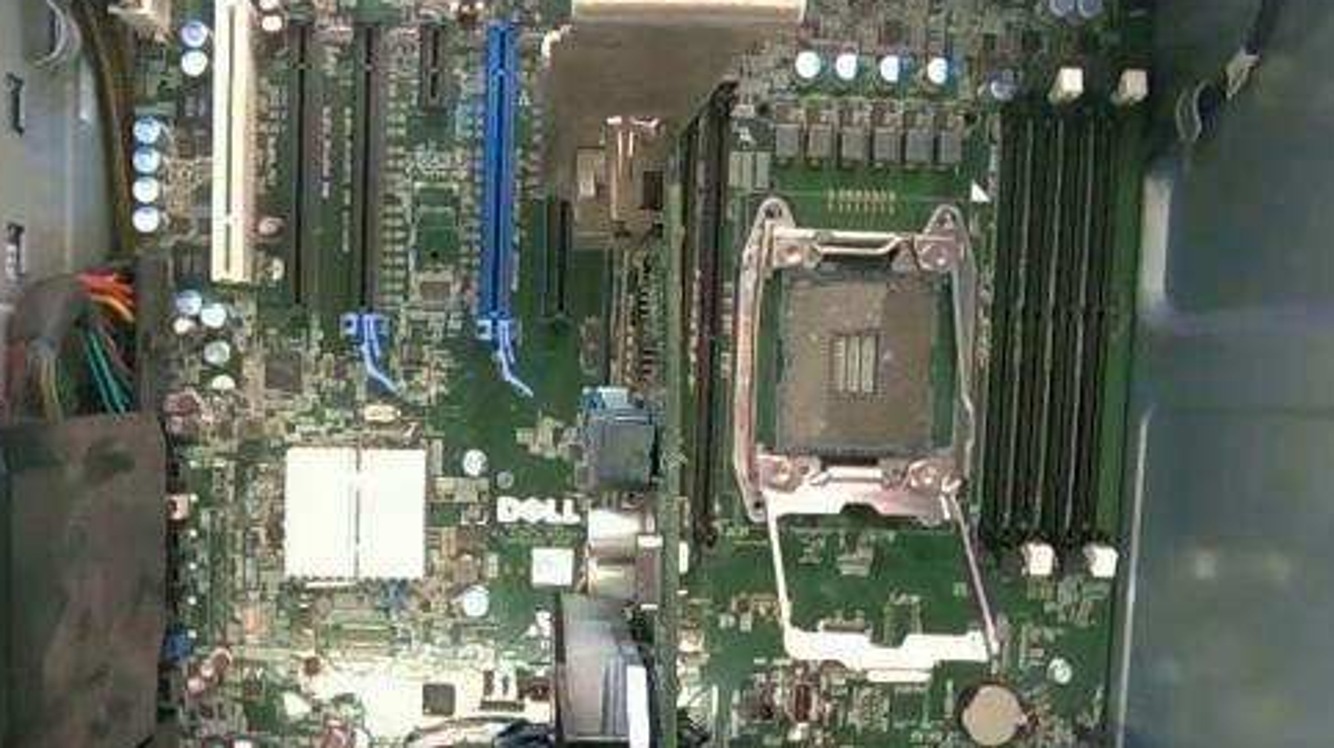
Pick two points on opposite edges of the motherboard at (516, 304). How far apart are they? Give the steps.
True span ≈ 31.0 cm
Edges: (152, 288), (1126, 331)
Span in the image = √((1126 − 152)² + (331 − 288)²) = 975 px
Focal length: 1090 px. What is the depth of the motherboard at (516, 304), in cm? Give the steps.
Distance from the camera = focal length × true span ÷ span in the image = 1090 × 31.0 ÷ 975 = 34.7 cm
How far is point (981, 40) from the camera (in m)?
0.342
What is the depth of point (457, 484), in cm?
35.0
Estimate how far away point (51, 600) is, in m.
0.254
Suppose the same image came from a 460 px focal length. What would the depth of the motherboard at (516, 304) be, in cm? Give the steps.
Distance from the camera = focal length × true span ÷ span in the image = 460 × 31.0 ÷ 975 = 14.6 cm
